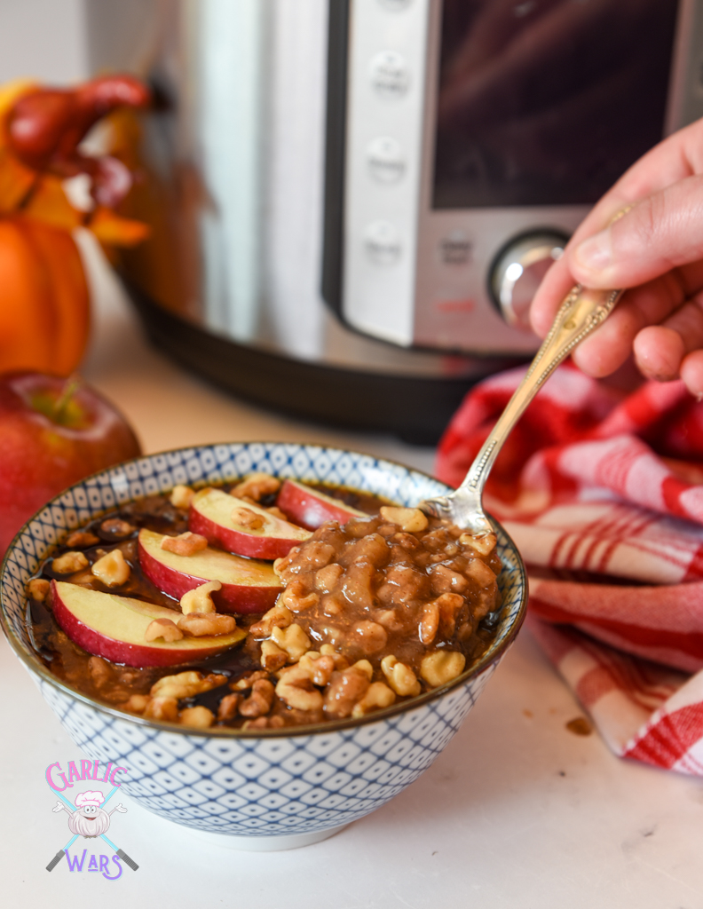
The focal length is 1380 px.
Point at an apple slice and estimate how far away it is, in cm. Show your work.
Pixel: (125, 628)
Opposite edges: (52, 606), (231, 646)
Span in the image = √((231 − 52)² + (646 − 606)²) = 183 px
Physical span ≈ 4.4 cm
Depth = focal length × physical span / span in the image = 1380 × 4.4 / 183 = 33.2 cm
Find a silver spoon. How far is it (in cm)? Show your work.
Pixel: (538, 374)
Opposite edges: (450, 519), (596, 290)
Span in the image = √((596 − 450)² + (519 − 290)²) = 272 px
Physical span ≈ 7.8 cm
Depth = focal length × physical span / span in the image = 1380 × 7.8 / 272 = 39.6 cm
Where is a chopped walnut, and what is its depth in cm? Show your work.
Pixel: (185, 684)
Opposite edges: (149, 691), (226, 678)
Span in the image = √((226 − 149)² + (691 − 678)²) = 78 px
Physical span ≈ 1.8 cm
Depth = focal length × physical span / span in the image = 1380 × 1.8 / 78 = 31.8 cm
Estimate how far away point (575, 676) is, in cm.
39.8
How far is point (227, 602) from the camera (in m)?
0.350
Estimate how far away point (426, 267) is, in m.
0.464
